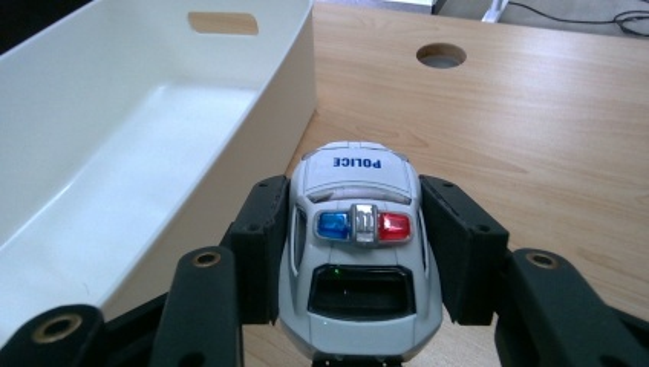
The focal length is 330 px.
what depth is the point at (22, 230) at 24.7 cm
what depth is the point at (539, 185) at 22.7 cm
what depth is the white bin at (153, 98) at 33.7 cm
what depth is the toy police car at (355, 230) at 8.0 cm
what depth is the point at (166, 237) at 12.7 cm
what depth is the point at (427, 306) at 7.8 cm
